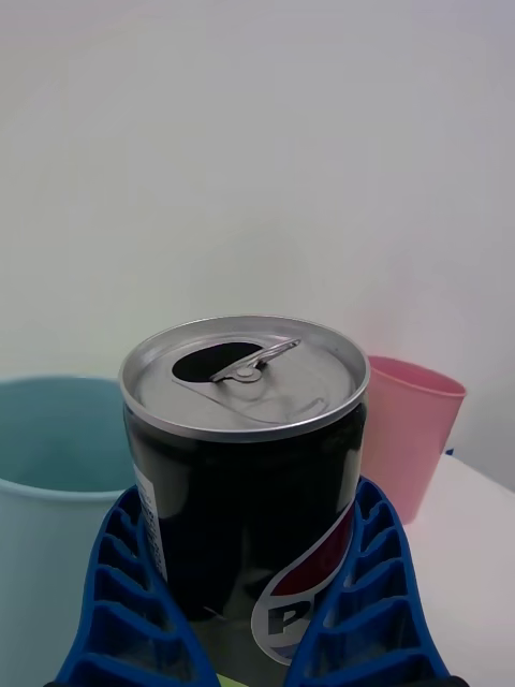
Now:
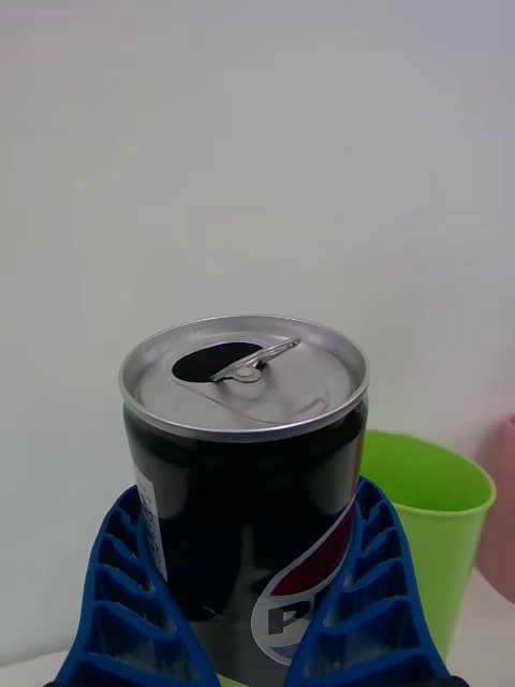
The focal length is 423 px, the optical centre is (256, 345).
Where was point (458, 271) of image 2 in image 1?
[329, 220]
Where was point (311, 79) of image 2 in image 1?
[209, 13]
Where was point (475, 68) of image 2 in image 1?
[357, 42]
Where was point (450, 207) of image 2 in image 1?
[326, 161]
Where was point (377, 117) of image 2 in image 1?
[267, 64]
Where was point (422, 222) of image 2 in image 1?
[300, 169]
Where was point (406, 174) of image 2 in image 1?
[289, 122]
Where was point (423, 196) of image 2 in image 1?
[303, 146]
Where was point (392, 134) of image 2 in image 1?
[279, 83]
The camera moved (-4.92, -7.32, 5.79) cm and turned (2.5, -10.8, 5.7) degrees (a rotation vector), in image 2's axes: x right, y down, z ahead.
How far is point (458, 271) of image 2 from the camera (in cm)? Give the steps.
Match in image 1: (329, 220)
Lens distortion: small
With the camera's turn undone = (329, 220) rotated by (-2.5, 10.8, -5.7) degrees = (401, 223)
Parallax in x = 401 - 458 = -57 px
Pixels from centre = 401 - 256 = 145 px
Depth = (focal length · move right - pixels from centre · move ahead) / parallax = (423 · (-4.92) - 145 · 5.79) / (-57) = (-2081.16 - 839.55) / (-57) = -2920.71 / (-57) = 51.2 cm
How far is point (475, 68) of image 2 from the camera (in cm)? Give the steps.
Match in image 1: (357, 42)
Lens distortion: small
With the camera's turn undone = (357, 42) rotated by (-2.5, 10.8, -5.7) degrees = (410, 40)
Parallax in x = 410 - 475 = -65 px
Pixels from centre = 410 - 256 = 154 px
Depth = (focal length · move right - pixels from centre · move ahead) / parallax = (423 · (-4.92) - 154 · 5.79) / (-65) = (-2081.16 - 891.66) / (-65) = -2972.82 / (-65) = 45.7 cm
